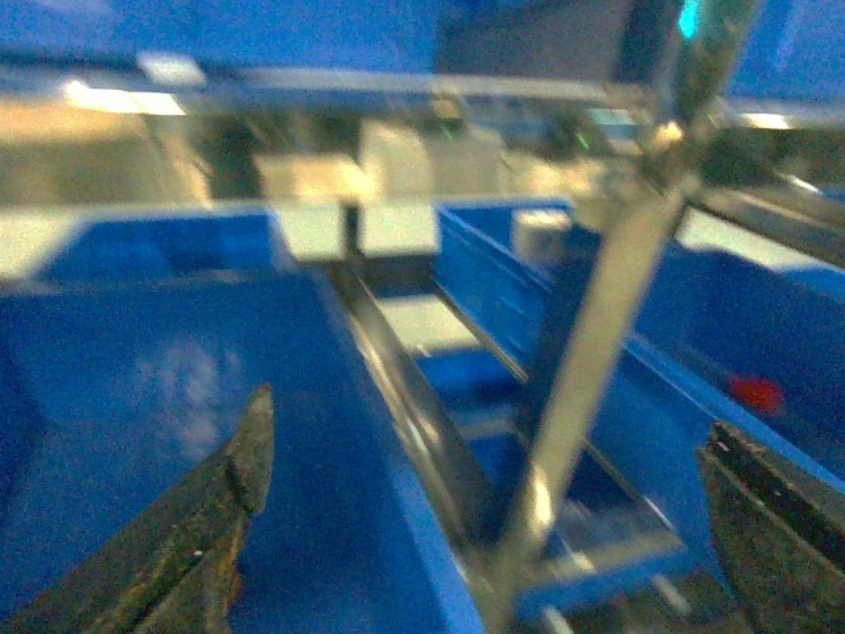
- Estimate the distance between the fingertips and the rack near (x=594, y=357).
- 23.0 centimetres
